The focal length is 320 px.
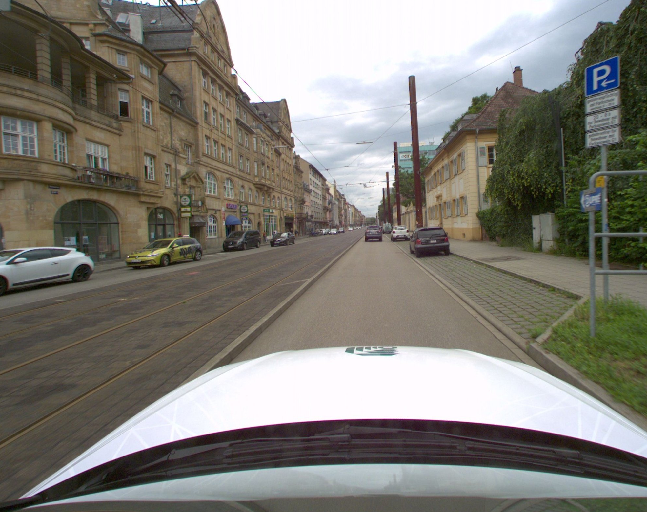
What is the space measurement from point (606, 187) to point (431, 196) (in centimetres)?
2778

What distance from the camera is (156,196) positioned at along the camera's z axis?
25097 millimetres

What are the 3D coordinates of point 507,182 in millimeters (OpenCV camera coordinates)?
(7196, -2792, 11320)

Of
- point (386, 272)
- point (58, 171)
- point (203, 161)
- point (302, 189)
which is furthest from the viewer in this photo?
point (302, 189)

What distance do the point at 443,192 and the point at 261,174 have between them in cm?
2826

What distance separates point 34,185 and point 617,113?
22.4m

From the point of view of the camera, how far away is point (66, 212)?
75.4 ft

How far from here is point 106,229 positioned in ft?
81.3

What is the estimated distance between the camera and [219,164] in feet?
119

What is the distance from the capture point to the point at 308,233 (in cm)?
7938

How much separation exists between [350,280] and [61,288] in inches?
379

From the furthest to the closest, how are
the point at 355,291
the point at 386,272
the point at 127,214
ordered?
the point at 127,214 > the point at 386,272 > the point at 355,291

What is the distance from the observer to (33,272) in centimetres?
1172

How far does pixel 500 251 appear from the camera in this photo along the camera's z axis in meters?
12.3

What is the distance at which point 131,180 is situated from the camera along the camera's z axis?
23.2 meters

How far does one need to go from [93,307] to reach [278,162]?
177ft

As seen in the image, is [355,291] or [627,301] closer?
[627,301]

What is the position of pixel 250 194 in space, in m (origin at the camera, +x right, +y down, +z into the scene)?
(-9.87, -8.60, 45.59)

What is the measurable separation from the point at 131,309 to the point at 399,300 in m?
5.18

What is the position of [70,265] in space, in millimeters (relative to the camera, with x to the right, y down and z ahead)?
(-8928, 269, 12884)

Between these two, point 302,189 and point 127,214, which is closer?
point 127,214

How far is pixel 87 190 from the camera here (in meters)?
20.0

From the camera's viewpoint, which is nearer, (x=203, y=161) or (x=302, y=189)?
(x=203, y=161)
